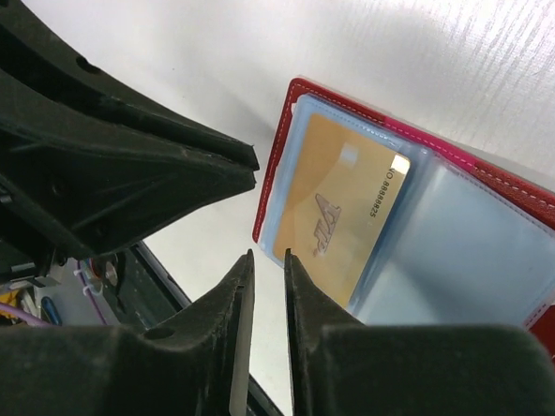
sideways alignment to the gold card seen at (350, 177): 36 mm right
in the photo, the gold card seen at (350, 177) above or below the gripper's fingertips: above
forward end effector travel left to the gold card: 38 mm
